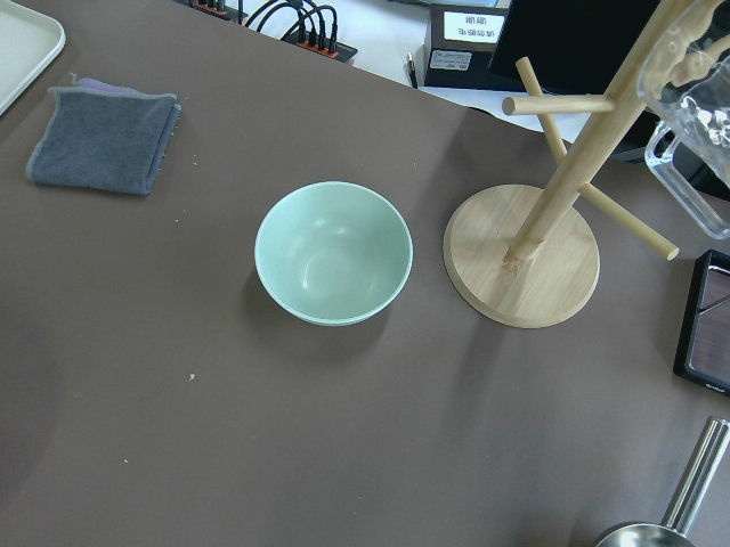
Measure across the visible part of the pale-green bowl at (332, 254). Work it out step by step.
Actual size: about 13.4 cm
Opposite edges: (280, 200), (386, 306)
Size in the image = sqrt((386 - 280)^2 + (306 - 200)^2) = 150 px
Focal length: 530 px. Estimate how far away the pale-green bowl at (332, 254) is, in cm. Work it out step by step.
Distance from the camera = focal length * actual size / size in the image = 530 * 13.4 / 150 = 47.3 cm
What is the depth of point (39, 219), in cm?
51.3
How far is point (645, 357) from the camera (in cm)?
48.1
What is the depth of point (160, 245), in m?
0.51
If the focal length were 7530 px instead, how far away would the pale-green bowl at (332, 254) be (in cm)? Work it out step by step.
Distance from the camera = focal length * actual size / size in the image = 7530 * 13.4 / 150 = 672.7 cm
